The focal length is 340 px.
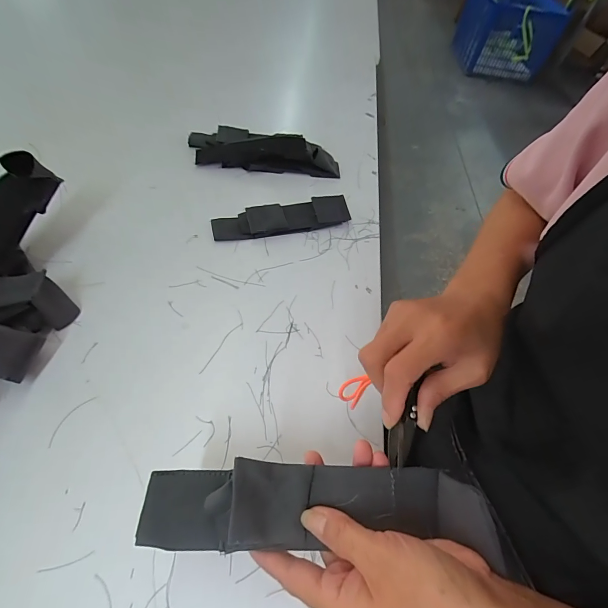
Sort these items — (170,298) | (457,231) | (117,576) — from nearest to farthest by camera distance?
(117,576) → (170,298) → (457,231)

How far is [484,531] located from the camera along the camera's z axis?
0.18m

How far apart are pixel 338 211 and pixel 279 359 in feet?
0.80

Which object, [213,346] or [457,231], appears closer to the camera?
[213,346]

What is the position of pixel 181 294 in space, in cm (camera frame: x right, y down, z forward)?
(-14.9, -1.2, 40.9)

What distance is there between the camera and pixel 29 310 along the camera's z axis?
0.34m

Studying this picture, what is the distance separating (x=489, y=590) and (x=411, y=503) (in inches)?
2.39

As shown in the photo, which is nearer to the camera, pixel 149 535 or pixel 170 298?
pixel 149 535

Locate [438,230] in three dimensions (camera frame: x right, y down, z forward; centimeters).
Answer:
(68.8, -37.4, 172.7)

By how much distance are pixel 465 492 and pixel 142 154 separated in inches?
22.52

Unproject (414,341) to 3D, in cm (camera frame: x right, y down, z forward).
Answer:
(6.9, 2.3, 21.1)

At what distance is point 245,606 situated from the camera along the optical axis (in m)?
0.25

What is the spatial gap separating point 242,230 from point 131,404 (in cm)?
26.0

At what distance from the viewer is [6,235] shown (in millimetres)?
365

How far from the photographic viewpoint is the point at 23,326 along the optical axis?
1.145 feet

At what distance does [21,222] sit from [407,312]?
1.383 feet

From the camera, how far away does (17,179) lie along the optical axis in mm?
361

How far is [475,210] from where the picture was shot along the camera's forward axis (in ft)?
5.84

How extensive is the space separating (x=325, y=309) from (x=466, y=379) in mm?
212

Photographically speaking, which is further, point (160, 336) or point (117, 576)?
point (160, 336)

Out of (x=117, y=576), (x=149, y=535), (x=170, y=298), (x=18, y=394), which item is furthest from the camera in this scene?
(x=170, y=298)

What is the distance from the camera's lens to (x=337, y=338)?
396mm

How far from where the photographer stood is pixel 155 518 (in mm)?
211
